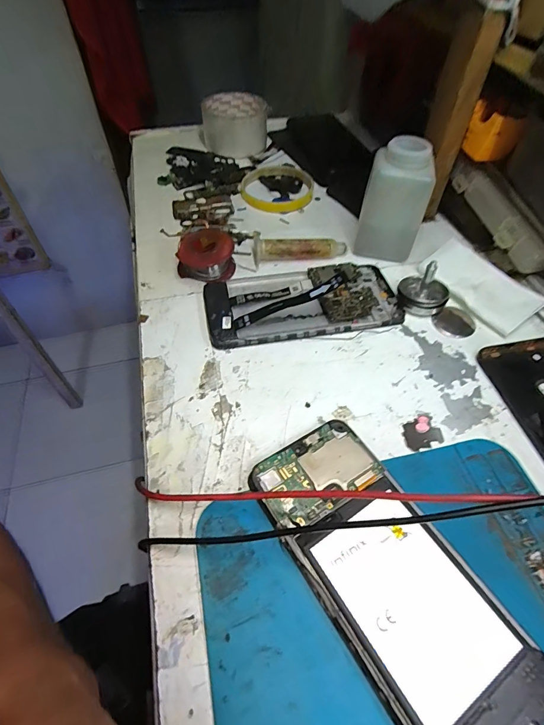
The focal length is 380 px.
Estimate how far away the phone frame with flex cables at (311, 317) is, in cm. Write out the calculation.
Edges: (205, 317), (393, 290)
Physical size ≈ 15.2 cm
Size in the image = √((393 - 205)² + (317 - 290)²) = 190 px
Distance = focal length × physical size / size in the image = 380 × 15.2 / 190 = 30.4 cm
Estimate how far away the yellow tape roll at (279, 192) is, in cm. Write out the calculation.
Edges: (239, 192), (313, 187)
Physical size ≈ 8.4 cm
Size in the image = √((313 - 239)² + (192 - 187)²) = 74 px
Distance = focal length × physical size / size in the image = 380 × 8.4 / 74 = 43.1 cm
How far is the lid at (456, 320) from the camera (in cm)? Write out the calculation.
Edges: (432, 316), (474, 332)
Physical size ≈ 3.6 cm
Size in the image = √((474 - 432)² + (332 - 316)²) = 45 px
Distance = focal length × physical size / size in the image = 380 × 3.6 / 45 = 30.4 cm
